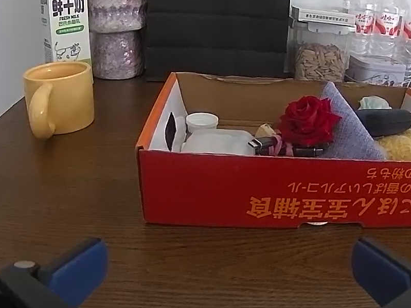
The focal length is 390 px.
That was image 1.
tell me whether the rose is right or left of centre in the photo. Right
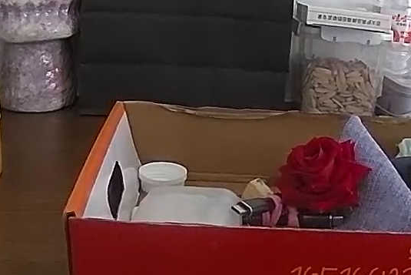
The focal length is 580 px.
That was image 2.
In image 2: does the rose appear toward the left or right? Right
